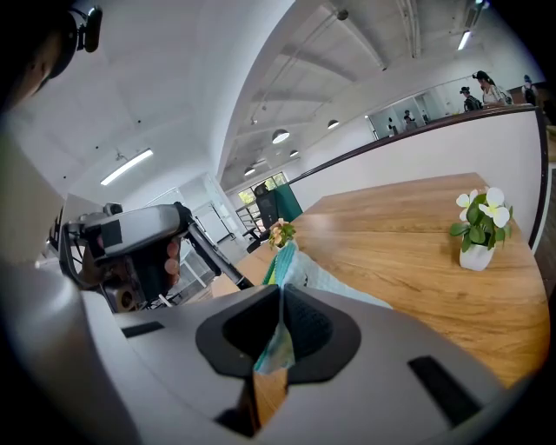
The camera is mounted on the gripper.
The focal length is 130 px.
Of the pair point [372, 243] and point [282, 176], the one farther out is point [282, 176].
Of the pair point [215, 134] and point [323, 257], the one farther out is point [215, 134].
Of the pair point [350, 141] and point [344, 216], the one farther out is point [350, 141].
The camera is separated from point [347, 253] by 35.6 centimetres.
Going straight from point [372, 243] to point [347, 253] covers 7.7 centimetres.
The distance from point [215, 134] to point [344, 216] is 265.5 centimetres.
